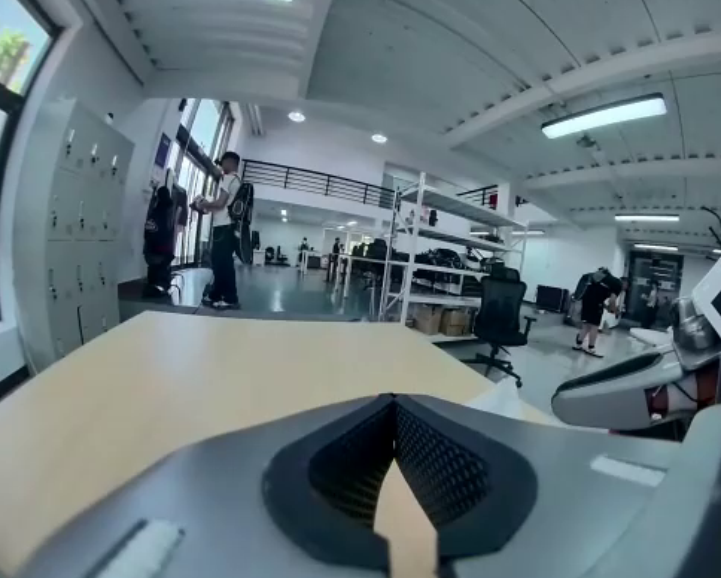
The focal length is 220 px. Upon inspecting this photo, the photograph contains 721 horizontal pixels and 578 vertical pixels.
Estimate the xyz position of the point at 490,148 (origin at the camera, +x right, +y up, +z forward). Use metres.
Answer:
(1.767, 2.000, 2.513)

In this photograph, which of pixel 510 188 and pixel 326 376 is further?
pixel 510 188

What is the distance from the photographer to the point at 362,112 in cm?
217.7

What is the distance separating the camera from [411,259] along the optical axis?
215.0 cm

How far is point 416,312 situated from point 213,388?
8.219 ft

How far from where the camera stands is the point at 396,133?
2.384 meters

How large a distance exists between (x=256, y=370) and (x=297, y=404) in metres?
0.145

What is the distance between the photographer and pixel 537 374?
1.899 metres

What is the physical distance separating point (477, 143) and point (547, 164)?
1175 millimetres

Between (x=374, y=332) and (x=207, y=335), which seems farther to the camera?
(x=374, y=332)

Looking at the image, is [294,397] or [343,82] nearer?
[294,397]

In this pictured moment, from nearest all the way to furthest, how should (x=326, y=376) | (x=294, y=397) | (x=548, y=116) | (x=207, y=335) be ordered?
1. (x=294, y=397)
2. (x=326, y=376)
3. (x=207, y=335)
4. (x=548, y=116)

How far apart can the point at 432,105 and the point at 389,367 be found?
276.3 centimetres

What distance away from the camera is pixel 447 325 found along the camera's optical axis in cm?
246.1

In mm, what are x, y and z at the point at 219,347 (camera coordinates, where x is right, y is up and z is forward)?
(-352, -144, 518)

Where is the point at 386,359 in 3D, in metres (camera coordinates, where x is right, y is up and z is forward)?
(0.067, -0.189, 0.580)

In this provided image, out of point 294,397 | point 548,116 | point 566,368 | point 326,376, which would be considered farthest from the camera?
point 566,368

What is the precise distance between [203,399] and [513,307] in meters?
2.417

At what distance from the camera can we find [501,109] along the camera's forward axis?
163.0 cm

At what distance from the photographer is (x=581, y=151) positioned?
177.0 cm

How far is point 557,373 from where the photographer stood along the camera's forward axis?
189.0 cm

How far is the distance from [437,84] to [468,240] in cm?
176.0

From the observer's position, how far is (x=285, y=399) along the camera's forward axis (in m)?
0.370
